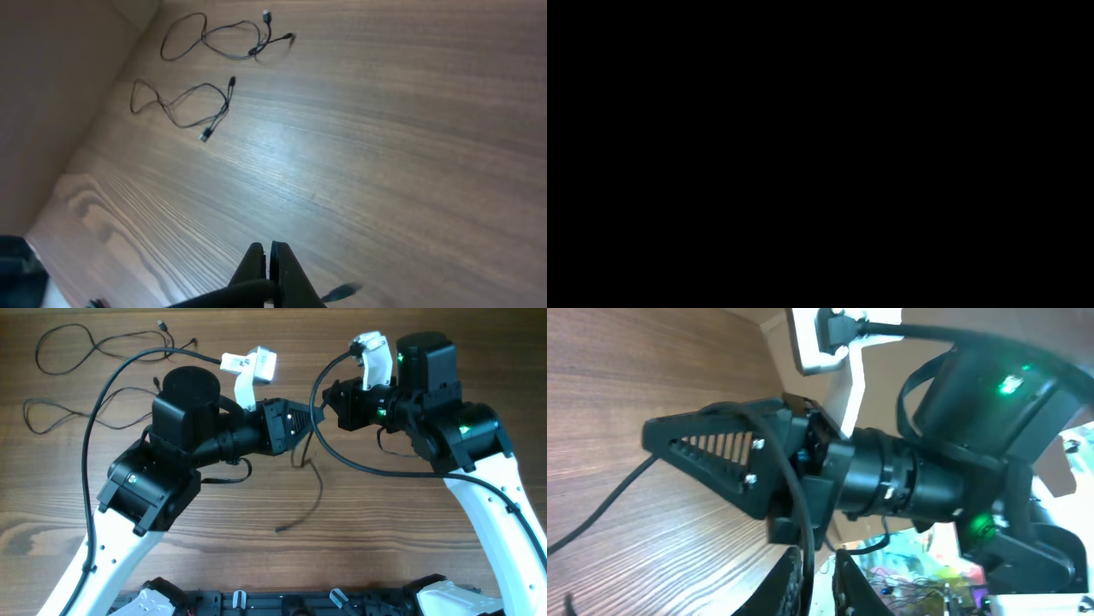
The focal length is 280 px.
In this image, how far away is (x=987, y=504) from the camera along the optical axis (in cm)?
17.2

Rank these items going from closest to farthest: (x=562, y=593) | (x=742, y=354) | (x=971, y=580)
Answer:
(x=562, y=593)
(x=742, y=354)
(x=971, y=580)

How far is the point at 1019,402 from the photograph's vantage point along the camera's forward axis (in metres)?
0.14

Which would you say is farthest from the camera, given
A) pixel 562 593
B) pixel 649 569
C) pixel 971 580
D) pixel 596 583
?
pixel 971 580

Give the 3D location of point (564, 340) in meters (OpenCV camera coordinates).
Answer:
(-0.385, -0.183, 0.413)

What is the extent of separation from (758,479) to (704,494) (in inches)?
17.17

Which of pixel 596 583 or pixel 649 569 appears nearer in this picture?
pixel 596 583

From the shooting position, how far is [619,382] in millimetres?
464

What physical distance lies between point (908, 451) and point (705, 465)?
12.3 centimetres

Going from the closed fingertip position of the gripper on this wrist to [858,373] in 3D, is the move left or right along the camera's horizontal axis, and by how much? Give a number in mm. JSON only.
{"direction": "right", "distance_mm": 20}

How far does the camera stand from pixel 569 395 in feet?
1.30

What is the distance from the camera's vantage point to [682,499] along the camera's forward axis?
49.9 centimetres

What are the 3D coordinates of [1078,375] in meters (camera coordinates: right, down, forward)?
(0.128, -0.044, 0.137)

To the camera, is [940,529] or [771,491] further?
[940,529]

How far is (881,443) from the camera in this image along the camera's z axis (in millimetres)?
171

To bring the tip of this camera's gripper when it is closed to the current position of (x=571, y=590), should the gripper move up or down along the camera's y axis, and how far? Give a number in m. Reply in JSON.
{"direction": "down", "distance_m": 0.122}

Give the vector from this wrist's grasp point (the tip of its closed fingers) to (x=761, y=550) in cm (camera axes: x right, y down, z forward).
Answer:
(-13.4, 16.4, 53.0)

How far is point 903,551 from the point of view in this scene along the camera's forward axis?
2.48 m

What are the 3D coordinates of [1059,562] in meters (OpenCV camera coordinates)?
(0.147, 0.061, 0.169)

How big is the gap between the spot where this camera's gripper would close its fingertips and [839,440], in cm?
5.9

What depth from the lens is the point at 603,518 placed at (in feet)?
1.27

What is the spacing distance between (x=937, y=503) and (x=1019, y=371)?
88 mm

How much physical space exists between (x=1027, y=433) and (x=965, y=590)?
255.9cm

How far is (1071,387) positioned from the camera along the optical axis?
5.50 inches

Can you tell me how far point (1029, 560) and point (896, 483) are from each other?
0.314ft

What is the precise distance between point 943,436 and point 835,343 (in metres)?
0.08

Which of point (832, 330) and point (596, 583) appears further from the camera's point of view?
point (596, 583)
